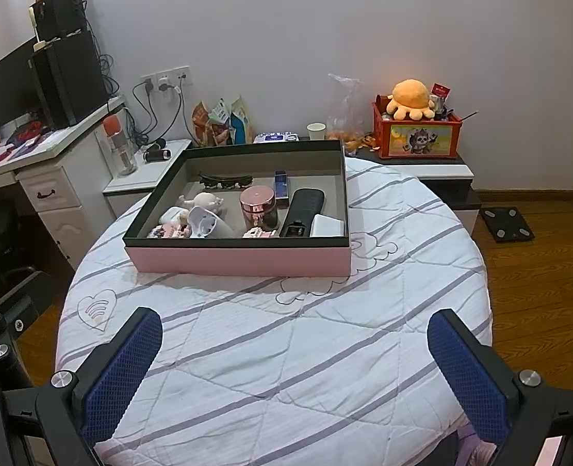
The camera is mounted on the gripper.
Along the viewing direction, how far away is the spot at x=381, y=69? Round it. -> around 107 cm
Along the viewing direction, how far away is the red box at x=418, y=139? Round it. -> around 103 cm
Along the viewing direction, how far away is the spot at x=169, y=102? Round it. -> around 122 cm
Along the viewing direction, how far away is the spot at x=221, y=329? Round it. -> around 31 cm
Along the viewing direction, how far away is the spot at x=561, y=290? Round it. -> around 95 cm
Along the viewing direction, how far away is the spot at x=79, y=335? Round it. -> around 30 cm
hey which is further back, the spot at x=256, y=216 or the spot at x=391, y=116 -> the spot at x=391, y=116
